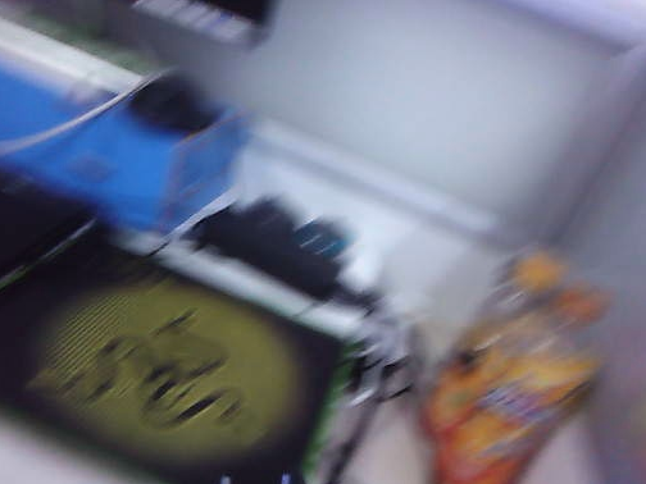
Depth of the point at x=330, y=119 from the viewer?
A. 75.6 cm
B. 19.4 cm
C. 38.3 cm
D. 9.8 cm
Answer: A.
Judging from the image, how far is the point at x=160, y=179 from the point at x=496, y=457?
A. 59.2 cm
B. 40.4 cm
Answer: B.
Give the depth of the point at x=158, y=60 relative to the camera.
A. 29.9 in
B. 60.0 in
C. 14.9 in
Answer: A.
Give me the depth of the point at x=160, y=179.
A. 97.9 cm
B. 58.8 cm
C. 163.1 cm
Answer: B.
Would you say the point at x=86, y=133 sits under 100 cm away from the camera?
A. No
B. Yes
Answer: B.
